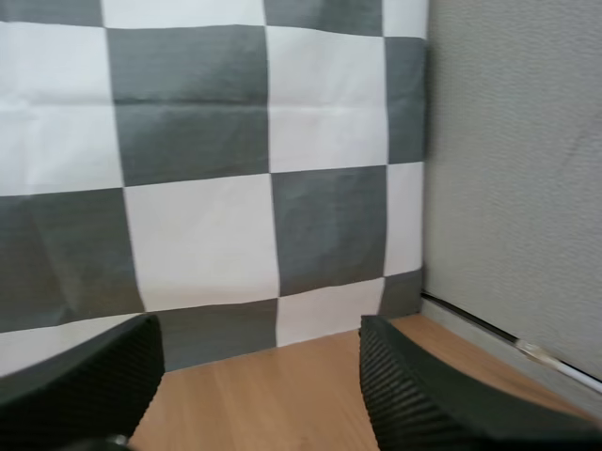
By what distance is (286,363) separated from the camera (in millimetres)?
470

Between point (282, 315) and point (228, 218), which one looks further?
point (282, 315)

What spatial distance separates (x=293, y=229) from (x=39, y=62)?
11.78 inches

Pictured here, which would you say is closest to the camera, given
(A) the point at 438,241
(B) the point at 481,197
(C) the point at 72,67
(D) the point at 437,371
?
(D) the point at 437,371

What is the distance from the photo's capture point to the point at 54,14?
0.331 metres

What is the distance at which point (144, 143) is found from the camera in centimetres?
35.6

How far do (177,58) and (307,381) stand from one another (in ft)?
1.254

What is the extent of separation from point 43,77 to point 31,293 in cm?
21.2

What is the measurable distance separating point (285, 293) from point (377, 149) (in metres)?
0.218

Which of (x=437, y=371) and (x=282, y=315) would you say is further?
(x=282, y=315)

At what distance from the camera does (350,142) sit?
17.74 inches

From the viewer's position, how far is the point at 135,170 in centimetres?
35.8

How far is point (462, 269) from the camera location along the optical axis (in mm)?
488

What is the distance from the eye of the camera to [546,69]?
0.356 meters

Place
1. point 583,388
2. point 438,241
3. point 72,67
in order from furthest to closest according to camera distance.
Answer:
point 438,241 > point 583,388 > point 72,67

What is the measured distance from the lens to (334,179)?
1.485 ft

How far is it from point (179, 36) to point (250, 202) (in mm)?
184

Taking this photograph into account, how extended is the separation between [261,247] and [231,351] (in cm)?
15.0

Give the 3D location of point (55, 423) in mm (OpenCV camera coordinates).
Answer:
(-47, 37, 69)

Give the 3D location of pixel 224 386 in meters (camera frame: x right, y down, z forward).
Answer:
(-0.093, 0.185, 0.426)

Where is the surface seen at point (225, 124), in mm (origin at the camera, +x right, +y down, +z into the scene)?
(-82, -111, 385)

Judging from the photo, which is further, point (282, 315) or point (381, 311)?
point (381, 311)

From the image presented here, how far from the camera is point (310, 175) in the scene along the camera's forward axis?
441mm
